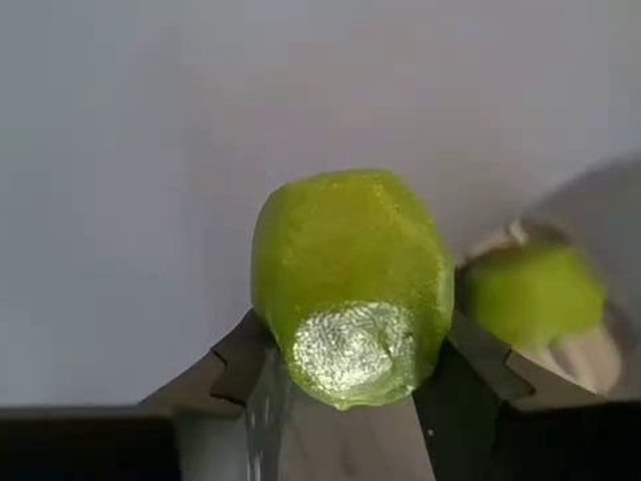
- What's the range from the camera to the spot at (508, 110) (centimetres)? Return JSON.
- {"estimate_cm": 22}
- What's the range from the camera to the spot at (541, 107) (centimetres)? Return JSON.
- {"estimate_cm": 22}
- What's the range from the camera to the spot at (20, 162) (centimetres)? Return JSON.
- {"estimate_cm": 25}
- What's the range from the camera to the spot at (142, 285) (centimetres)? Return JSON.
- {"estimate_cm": 24}
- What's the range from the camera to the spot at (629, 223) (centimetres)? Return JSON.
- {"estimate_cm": 21}
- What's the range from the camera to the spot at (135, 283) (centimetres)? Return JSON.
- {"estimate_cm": 24}
